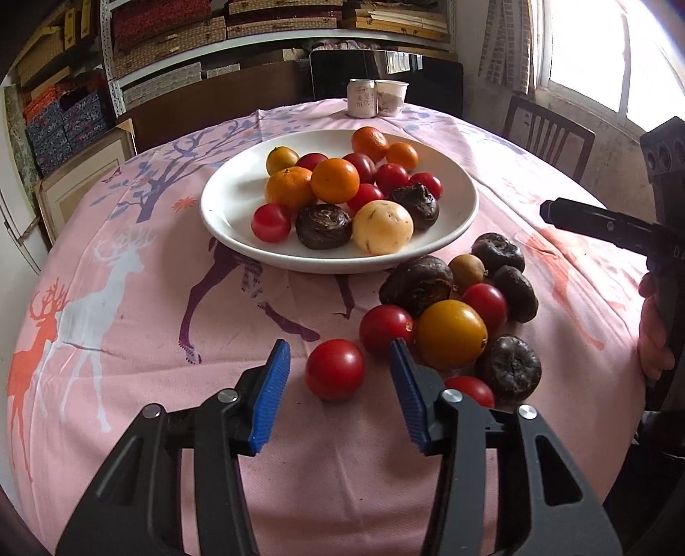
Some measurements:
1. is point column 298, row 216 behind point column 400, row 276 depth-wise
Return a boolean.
true
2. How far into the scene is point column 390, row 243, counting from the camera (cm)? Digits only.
16.9
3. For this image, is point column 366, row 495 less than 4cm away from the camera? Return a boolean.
false
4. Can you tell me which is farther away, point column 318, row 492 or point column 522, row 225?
point column 522, row 225
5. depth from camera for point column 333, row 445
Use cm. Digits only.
11.0
